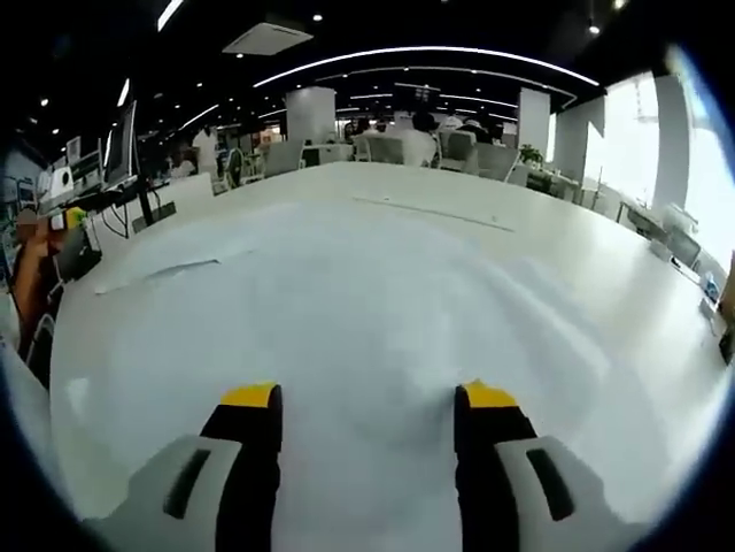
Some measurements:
For this image, determine the depth of the thin strip at <431, 213>. Measure in cm. Return JSON. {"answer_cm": 36.8}
As seen in the photo, which lies farther from the camera: point <368, 179> or point <225, 125>? Return JSON. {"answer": "point <225, 125>"}
Length of the straight line joining point <225, 125> and the thin strip at <431, 213>? Measure in cm. Return JSON. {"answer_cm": 705.0}
what depth is point <510, 240> at
Measure in cm. Return JSON. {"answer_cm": 28.7}
Going by depth from the camera, is point <539, 120> the nearer one relative to point <412, 395>? Return JSON. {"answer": false}
